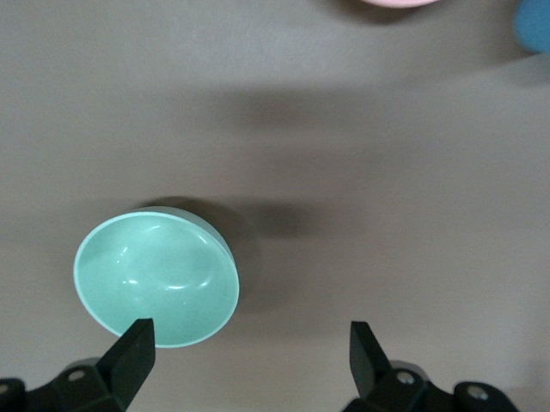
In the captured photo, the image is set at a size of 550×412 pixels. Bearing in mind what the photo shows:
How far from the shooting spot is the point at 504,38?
251 millimetres

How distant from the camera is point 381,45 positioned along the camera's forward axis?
0.252 meters

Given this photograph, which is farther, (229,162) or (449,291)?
(449,291)

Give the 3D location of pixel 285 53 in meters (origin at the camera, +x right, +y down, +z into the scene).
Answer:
(0.007, -0.118, 0.253)

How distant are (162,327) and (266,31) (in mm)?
272

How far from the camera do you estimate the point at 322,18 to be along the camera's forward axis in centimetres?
24.4

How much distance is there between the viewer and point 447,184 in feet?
0.975

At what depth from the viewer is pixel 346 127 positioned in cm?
27.6

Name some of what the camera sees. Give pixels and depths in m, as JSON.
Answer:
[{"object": "green bowl", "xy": [155, 278], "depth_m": 0.322}]

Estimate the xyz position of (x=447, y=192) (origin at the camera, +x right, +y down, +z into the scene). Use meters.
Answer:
(0.154, -0.013, 0.300)

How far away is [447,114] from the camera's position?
0.273 m

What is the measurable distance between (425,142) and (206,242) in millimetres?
212

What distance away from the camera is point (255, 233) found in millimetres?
314

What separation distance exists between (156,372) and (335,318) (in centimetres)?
21.8

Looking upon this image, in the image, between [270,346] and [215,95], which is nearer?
[215,95]

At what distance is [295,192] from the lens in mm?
298

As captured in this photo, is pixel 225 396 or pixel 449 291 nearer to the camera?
pixel 449 291

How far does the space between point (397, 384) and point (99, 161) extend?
0.280 metres
